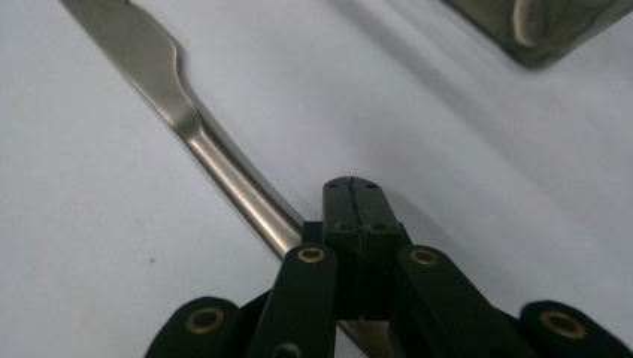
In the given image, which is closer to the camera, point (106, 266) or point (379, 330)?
point (379, 330)

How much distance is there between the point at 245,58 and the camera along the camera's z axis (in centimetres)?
11.9

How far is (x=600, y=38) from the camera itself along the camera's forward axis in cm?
12.0

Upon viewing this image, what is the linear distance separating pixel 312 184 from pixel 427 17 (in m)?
0.077

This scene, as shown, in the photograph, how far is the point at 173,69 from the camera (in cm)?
11.9

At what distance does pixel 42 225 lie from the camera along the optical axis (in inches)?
4.31

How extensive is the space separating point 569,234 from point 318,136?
0.091 meters

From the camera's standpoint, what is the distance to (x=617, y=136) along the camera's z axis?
0.375 feet

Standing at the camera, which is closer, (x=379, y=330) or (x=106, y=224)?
(x=379, y=330)

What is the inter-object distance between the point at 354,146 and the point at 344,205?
3.6cm

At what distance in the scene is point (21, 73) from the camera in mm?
118

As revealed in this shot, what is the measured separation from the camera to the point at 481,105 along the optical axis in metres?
0.115

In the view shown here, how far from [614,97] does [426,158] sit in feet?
0.242

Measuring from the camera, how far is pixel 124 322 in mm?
104

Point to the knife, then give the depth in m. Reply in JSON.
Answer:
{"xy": [163, 73], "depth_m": 0.118}

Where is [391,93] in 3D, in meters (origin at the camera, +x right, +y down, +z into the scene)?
(0.027, -0.031, 0.117)

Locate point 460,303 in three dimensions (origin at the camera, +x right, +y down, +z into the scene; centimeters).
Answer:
(2.5, 2.2, 5.6)
